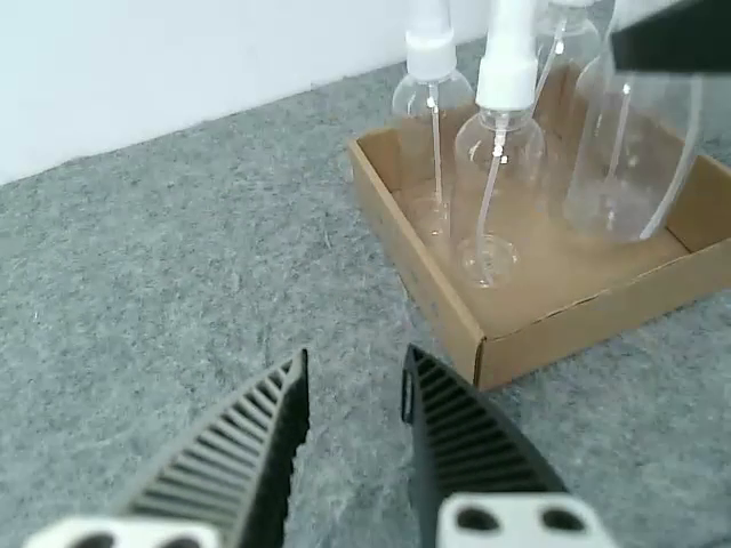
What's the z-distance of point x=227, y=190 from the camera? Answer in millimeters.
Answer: Maybe 410 millimeters.
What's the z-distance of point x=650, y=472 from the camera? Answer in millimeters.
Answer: Maybe 225 millimeters.
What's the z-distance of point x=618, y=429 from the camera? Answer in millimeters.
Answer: Maybe 239 millimeters.
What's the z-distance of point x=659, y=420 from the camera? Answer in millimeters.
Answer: Maybe 240 millimeters.
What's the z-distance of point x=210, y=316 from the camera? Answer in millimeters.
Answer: Maybe 329 millimeters.
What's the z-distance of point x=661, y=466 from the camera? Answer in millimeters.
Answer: Maybe 226 millimeters.
